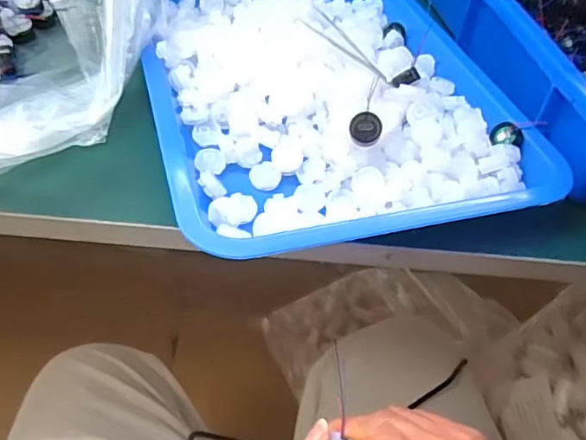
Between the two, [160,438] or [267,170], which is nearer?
[267,170]

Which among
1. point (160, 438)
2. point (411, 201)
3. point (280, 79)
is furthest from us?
point (160, 438)

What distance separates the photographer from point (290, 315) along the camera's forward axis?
1022mm

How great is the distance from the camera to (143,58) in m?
0.414

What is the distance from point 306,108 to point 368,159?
70mm

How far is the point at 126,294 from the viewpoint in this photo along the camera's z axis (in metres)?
1.200

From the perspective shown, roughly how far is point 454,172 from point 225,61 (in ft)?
0.654

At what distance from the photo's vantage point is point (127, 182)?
16.81 inches

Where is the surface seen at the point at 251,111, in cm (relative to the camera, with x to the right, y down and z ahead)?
(-3.1, -8.0, 40.4)

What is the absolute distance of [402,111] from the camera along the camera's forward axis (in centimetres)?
39.9

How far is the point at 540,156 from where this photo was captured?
373 mm

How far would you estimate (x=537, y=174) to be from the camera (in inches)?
14.57

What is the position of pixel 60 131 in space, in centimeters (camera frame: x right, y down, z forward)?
(-13.9, -5.3, 32.5)

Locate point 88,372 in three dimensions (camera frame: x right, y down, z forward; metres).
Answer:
(-0.201, 0.150, 0.532)

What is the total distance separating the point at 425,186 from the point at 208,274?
93.7 cm

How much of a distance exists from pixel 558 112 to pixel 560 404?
38.5 centimetres

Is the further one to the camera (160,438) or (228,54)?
(160,438)

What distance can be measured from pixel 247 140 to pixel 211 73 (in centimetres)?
8.2

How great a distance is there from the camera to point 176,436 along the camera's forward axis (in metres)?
0.491

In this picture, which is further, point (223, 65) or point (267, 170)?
point (223, 65)

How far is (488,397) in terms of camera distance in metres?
0.671

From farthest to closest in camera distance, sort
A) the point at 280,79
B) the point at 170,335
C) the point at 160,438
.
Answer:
the point at 170,335 > the point at 160,438 > the point at 280,79

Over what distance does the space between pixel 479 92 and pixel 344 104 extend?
4.35 inches
